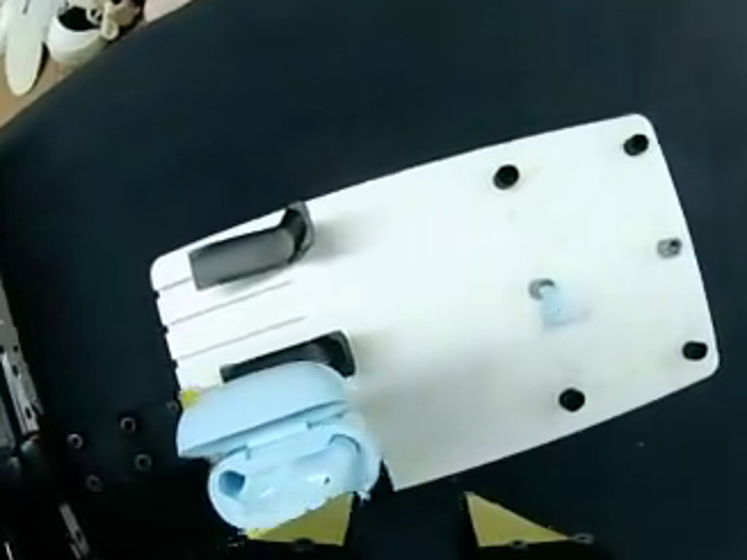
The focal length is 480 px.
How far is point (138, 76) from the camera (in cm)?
25.1
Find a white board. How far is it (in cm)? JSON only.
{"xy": [426, 261], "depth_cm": 24.3}
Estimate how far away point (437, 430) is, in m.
0.244
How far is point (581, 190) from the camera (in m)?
0.242
